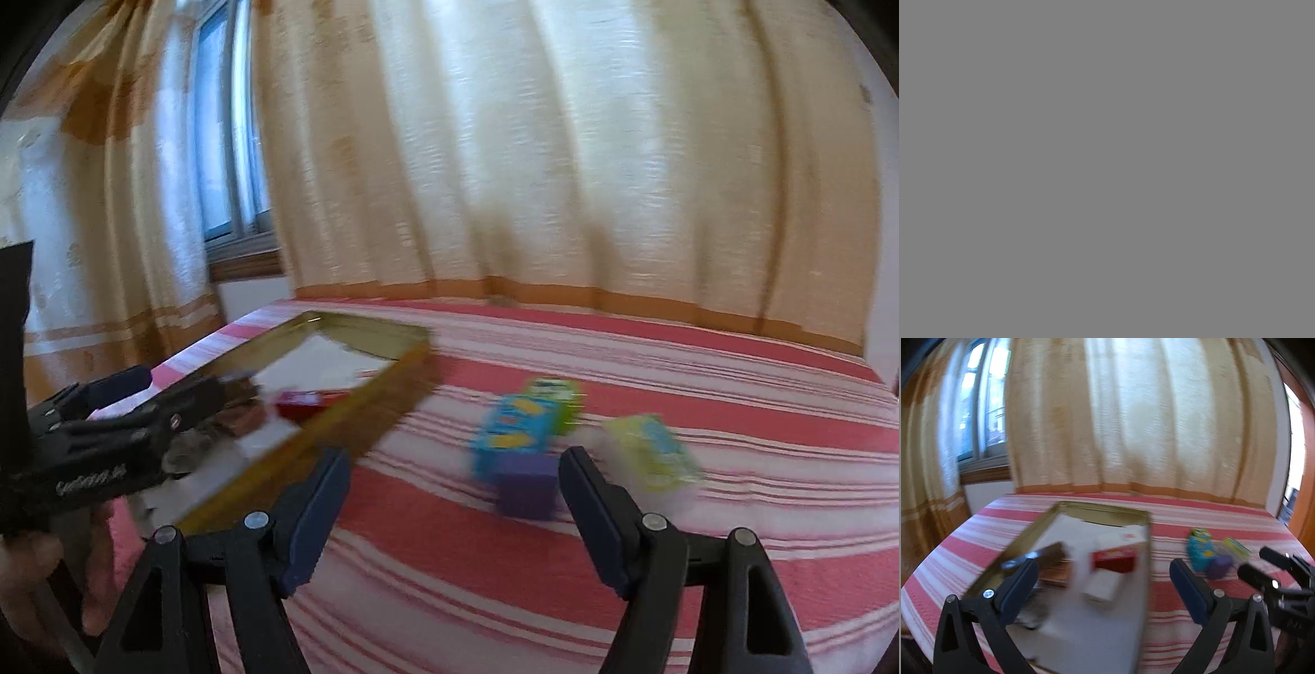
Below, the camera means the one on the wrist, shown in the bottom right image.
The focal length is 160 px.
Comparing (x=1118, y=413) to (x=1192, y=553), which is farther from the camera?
(x=1118, y=413)

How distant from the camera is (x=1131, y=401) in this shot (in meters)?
0.393

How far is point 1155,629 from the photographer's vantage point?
0.466 ft

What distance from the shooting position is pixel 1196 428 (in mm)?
374

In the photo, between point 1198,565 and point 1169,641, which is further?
point 1198,565

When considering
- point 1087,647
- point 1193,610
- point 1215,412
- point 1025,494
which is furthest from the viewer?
point 1025,494

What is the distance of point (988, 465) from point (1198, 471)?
89.4 cm

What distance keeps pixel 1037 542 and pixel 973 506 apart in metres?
0.731

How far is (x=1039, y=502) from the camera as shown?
0.471m

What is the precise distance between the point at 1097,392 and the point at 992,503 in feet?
1.652

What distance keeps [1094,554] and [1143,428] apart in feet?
1.297

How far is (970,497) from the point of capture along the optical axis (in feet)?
2.107

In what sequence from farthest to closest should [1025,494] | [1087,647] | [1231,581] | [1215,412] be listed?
[1025,494]
[1215,412]
[1231,581]
[1087,647]

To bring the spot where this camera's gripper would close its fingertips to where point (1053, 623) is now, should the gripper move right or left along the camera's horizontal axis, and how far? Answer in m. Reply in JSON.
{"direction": "left", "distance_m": 0.058}

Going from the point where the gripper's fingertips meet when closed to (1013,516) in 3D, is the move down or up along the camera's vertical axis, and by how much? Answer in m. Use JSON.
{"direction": "up", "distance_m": 0.030}

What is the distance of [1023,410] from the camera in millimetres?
383

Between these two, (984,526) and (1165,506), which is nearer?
(984,526)

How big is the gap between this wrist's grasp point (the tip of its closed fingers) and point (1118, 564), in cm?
8.9

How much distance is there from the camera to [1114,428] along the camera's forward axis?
399mm

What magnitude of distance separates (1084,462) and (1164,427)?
26.6 centimetres

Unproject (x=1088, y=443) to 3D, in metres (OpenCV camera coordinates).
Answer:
(-0.045, -0.215, 0.440)

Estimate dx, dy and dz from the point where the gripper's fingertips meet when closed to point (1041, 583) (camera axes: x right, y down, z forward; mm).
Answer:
(-85, 60, 61)

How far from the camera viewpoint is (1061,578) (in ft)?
0.624

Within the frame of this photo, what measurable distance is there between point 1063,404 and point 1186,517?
487 millimetres

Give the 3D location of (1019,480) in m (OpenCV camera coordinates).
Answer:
(-0.314, -0.131, 0.528)

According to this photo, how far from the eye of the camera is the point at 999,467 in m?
0.554

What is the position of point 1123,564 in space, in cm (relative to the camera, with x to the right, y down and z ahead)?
(2.7, 6.8, 21.1)
